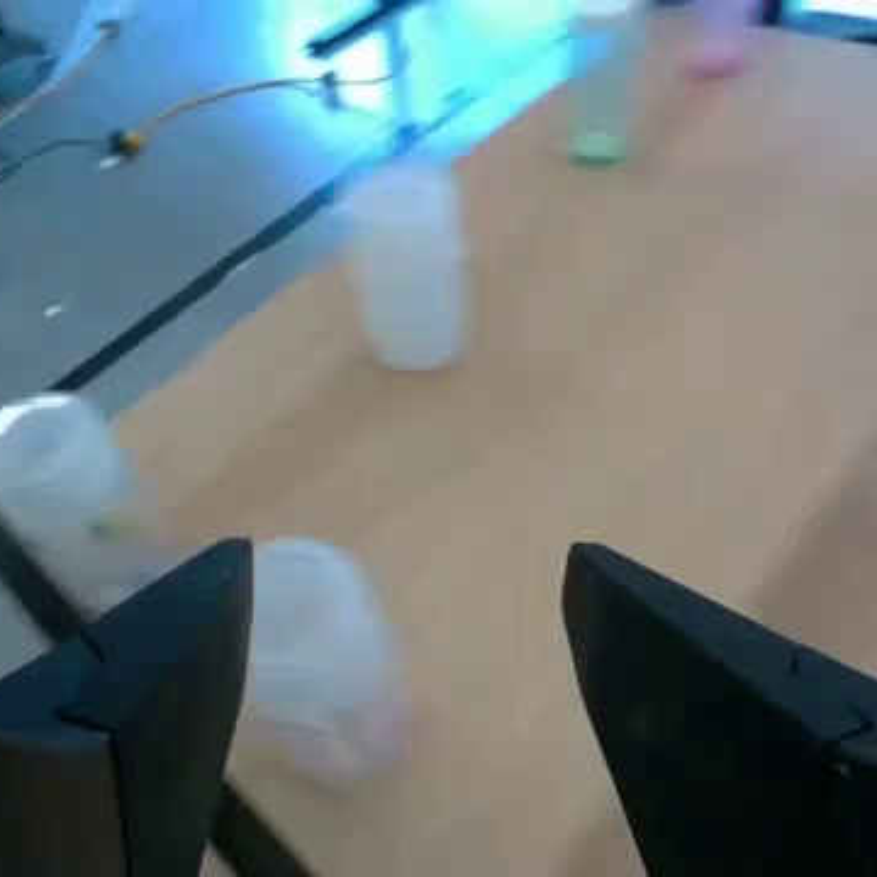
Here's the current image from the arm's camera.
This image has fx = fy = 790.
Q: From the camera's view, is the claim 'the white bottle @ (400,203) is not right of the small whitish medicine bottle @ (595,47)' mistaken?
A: no
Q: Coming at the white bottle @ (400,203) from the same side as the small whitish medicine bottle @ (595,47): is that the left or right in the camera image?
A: right
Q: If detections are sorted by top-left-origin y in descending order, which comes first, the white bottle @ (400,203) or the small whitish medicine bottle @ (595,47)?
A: the white bottle
